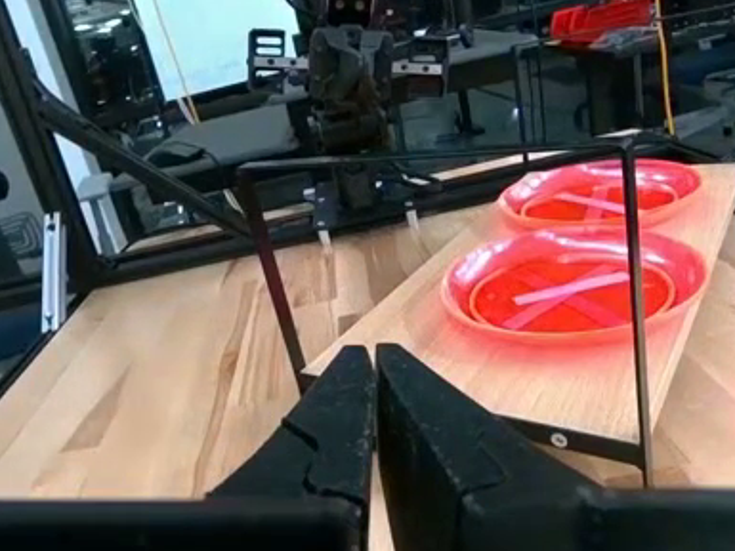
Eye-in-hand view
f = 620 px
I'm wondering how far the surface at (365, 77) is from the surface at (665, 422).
36 centimeters
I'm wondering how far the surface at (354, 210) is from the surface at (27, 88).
40 centimeters
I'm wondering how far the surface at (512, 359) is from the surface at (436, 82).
32 centimeters
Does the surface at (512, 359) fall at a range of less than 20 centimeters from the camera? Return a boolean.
false
